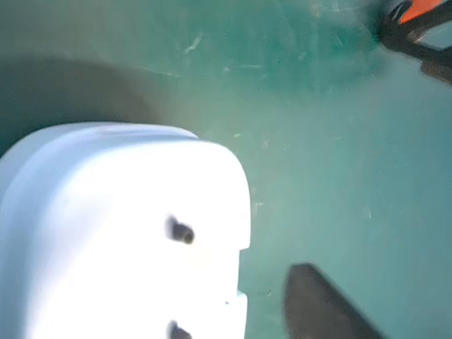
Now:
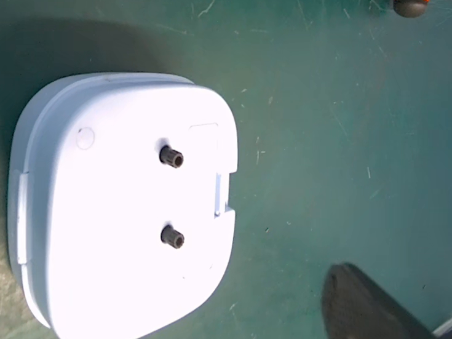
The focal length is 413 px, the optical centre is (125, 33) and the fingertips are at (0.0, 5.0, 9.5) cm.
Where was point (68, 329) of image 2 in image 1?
out of view
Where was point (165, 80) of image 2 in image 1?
[166, 133]
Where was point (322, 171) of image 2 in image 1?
[322, 216]
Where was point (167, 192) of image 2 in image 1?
[175, 279]
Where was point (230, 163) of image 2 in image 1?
[242, 236]
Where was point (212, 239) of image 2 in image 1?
[222, 334]
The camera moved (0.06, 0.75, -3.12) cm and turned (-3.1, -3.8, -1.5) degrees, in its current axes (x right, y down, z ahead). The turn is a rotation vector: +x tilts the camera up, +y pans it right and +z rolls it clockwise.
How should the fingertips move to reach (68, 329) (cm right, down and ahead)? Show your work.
In image 1: out of view, so can't triangulate
Estimated depth ≈ 13.7 cm
Right of the camera ≈ -1.9 cm
Down from the camera ≈ 9.1 cm
Offset = (right, down, depth) - fingertips = (-1.9, 9.1, 13.7) - (0.0, 5.0, 9.5) = (-1.9, 4.1, 4.2) cm
If I closed now, would that point be between the fingertips? no
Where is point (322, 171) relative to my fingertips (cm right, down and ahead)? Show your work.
In image 1: (322, 216)
Lens distortion: small
Corrected for the turn = (322, 216) rotated by (3.1, 3.8, 1.5) degrees = (347, 201)
Disparity in y = 201 - 171 = 30 px
Pixels from centre = 201 - 33 = 168 px
Depth = (focal length × move down - pixels from centre × move ahead) / disparity = (413 × 0.75 - 168 × (-3.12)) / 30 = (309.75 - (-524.16)) / 30 = 833.91 / 30 = 27.8 cm
Right of the camera ≈ 13.3 cm
Down from the camera ≈ 8.6 cm
Offset = (right, down, depth) - fingertips = (13.3, 8.6, 27.8) - (0.0, 5.0, 9.5) = (13.3, 3.6, 18.3) cm
If I closed now, would that point be between the fingertips? no
